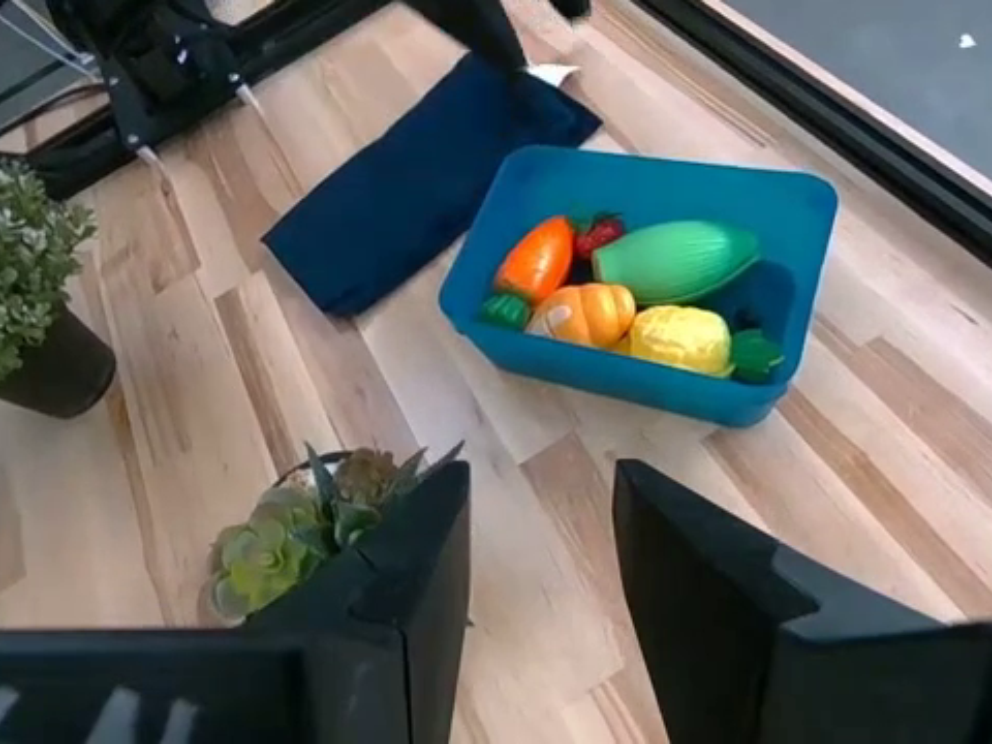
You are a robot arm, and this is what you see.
Tell me how much farther the gripper must advance to line up with the carrot. Tell me briefly.
Around 0.302 m to go.
